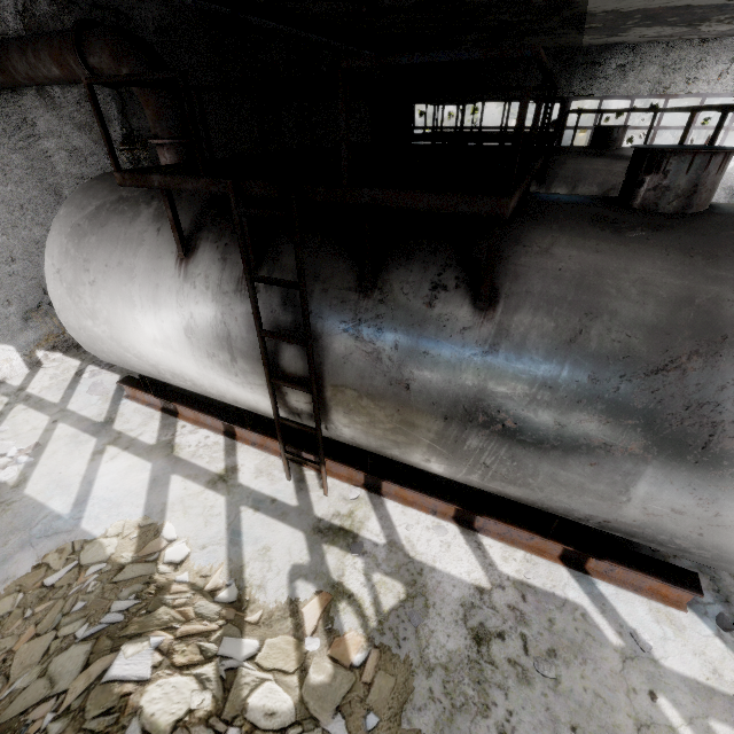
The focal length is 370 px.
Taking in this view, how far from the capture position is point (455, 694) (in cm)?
340

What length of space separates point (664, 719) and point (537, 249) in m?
4.30

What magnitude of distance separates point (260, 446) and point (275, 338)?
9.14 feet

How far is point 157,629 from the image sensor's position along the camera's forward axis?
343 cm

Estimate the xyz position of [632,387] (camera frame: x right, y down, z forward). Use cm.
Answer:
(202, 15, 279)

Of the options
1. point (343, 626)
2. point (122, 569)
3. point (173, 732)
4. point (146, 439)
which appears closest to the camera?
point (173, 732)

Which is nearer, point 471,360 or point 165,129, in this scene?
point 471,360

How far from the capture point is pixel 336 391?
3.94 m

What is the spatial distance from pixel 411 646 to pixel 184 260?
16.2 ft

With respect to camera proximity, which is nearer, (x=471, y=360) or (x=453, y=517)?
(x=471, y=360)

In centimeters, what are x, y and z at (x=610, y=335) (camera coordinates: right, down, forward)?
(189, -24, 284)

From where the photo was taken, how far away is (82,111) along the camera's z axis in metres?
7.66

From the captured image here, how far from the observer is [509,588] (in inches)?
163

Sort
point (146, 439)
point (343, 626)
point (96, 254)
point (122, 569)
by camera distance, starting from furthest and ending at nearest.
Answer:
point (146, 439)
point (96, 254)
point (122, 569)
point (343, 626)

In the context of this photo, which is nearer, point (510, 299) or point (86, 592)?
point (510, 299)

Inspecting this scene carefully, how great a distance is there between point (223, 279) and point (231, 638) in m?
3.69

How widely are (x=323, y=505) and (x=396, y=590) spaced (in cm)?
144

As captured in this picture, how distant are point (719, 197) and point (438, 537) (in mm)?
22383

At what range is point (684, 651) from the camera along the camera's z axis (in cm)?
365

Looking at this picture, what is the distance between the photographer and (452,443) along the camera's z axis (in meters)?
3.63

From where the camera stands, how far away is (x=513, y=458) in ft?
11.2

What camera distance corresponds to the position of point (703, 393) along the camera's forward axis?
264 cm

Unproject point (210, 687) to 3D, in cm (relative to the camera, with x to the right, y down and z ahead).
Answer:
(-128, 263, 301)
